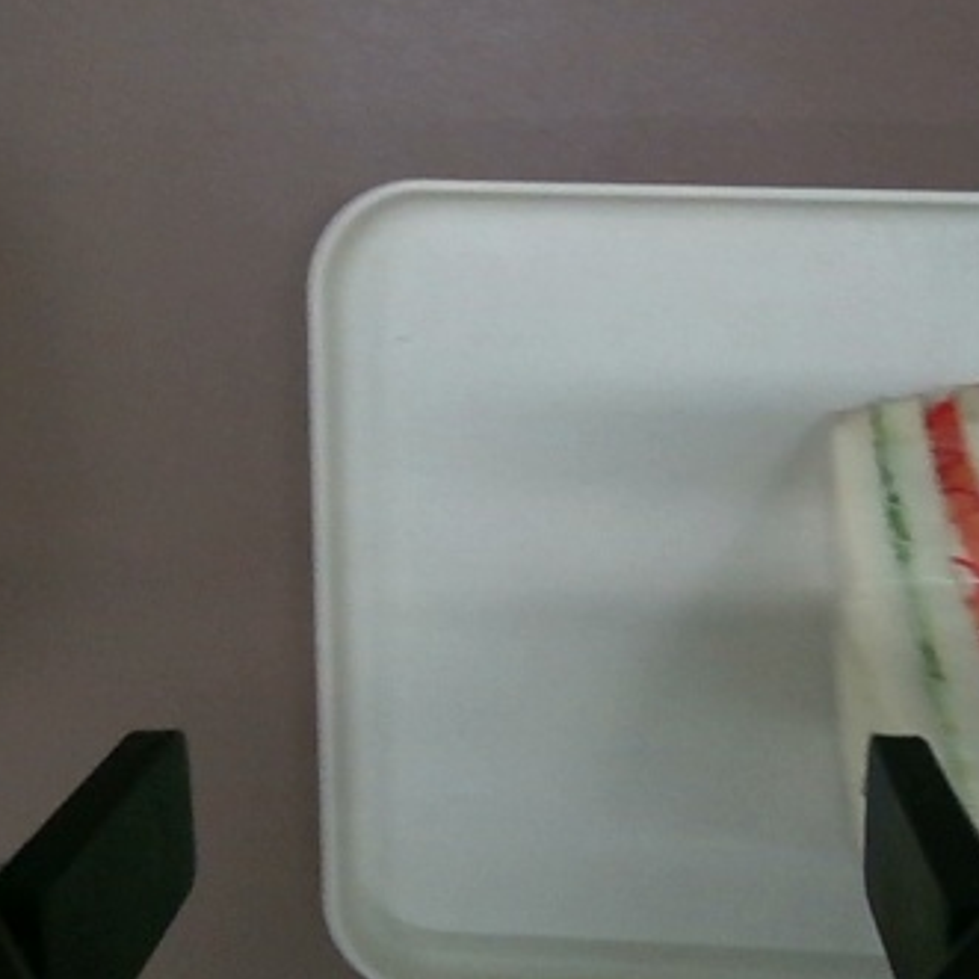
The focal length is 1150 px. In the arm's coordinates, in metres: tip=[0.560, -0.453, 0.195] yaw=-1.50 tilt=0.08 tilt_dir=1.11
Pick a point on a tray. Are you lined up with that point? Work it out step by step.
Tray: pixel (557, 486)
Where the gripper would land: (626, 474)
Gap right in the image ~ -0.021 m
Gap up in the image ~ -0.004 m
Image right, in the arm's axes = (cos(yaw), sin(yaw)) = (cos(-1.50), sin(-1.50)) = (0.071, -0.997)
Image up, in the arm's axes = (-sin(yaw), cos(yaw)) = (0.997, 0.071)
Move = gap right * image right + gap up * image up = -0.021 * (0.071, -0.997) + (-0.004) * (0.997, 0.071) = (-0.005, 0.021) m
New position = tip + move = (0.560, -0.453) + (-0.005, 0.021) = (0.555, -0.432) m
Distance to move = sqrt((-0.005)**2 + 0.021**2) = 0.022 m
Lined up (within 0.02 m)? 0.022 >= 0.02, so no
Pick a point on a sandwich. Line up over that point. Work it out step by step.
Sandwich: pixel (971, 634)
Where the gripper would land: (626, 474)
Gap right in the image ~ 0.093 m
Gap up in the image ~ -0.031 m
Image right, in the arm's axes = (cos(yaw), sin(yaw)) = (cos(-1.50), sin(-1.50)) = (0.071, -0.997)
Image up, in the arm's axes = (-sin(yaw), cos(yaw)) = (0.997, 0.071)
Move = gap right * image right + gap up * image up = 0.093 * (0.071, -0.997) + (-0.031) * (0.997, 0.071) = (-0.024, -0.095) m
New position = tip + move = (0.560, -0.453) + (-0.024, -0.095) = (0.536, -0.548) m
Distance to move = sqrt((-0.024)**2 + (-0.095)**2) = 0.098 m
Lined up before the move (within 0.02 m)? 0.098 >= 0.02, so no
